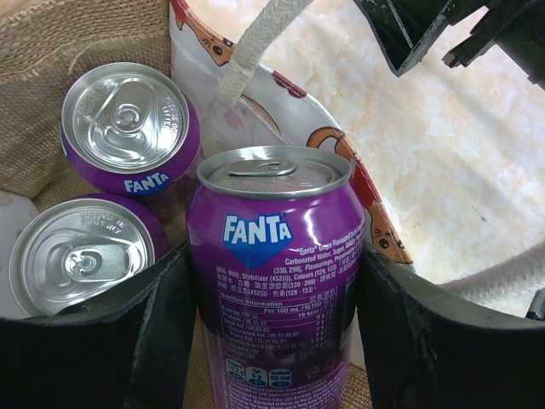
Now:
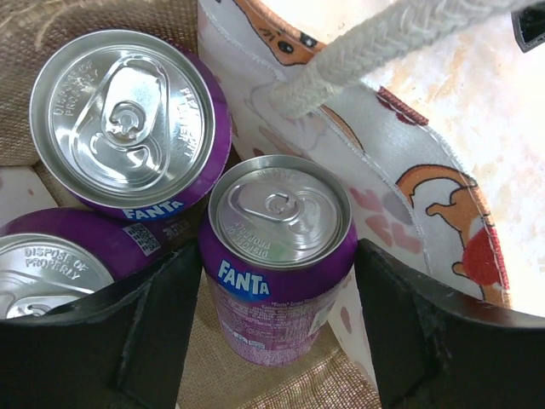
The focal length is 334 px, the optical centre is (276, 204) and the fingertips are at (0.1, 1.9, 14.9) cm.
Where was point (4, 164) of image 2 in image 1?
[13, 189]
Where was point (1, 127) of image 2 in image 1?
[21, 149]
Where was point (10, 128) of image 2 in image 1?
[26, 152]
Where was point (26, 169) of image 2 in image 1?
[28, 200]
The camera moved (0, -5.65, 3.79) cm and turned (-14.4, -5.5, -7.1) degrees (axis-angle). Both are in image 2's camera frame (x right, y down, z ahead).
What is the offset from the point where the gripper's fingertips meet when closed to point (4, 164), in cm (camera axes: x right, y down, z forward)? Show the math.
Match in image 1: (13, 189)
Lens distortion: small
Without the rotation = (13, 189) rotated by (14.4, 5.5, 7.1) degrees = (58, 75)
Disparity in y = 75 - 164 = -89 px
Pixels from centre = 75 - 204 = -129 px
Depth = (focal length * move down - pixels from centre * move ahead) / disparity = (334 * (-5.65) - (-129) * 3.79) / (-89) = (-1887.1 - (-488.91)) / (-89) = -1398.19 / (-89) = 15.7 cm
Right of the camera ~ -13.0 cm
Down from the camera ~ -1.9 cm
From the fingertips = (right, down, depth) - fingertips = (-13.0, -1.9, 15.7) - (0.1, 1.9, 14.9) = (-13.1, -3.8, 0.8) cm
Between the fingers? no
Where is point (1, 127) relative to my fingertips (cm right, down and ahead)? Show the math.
Match in image 1: (21, 149)
Lens distortion: small
Without the rotation = (21, 149) rotated by (14.4, 5.5, 7.1) degrees = (63, 33)
Disparity in y = 33 - 127 = -94 px
Pixels from centre = 33 - 204 = -171 px
Depth = (focal length * move down - pixels from centre * move ahead) / disparity = (334 * (-5.65) - (-171) * 3.79) / (-94) = (-1887.1 - (-648.09)) / (-94) = -1239.01 / (-94) = 13.2 cm
Right of the camera ~ -11.1 cm
Down from the camera ~ -3.1 cm
From the fingertips = (right, down, depth) - fingertips = (-11.1, -3.1, 13.2) - (0.1, 1.9, 14.9) = (-11.2, -5.0, -1.7) cm
Between the fingers? no
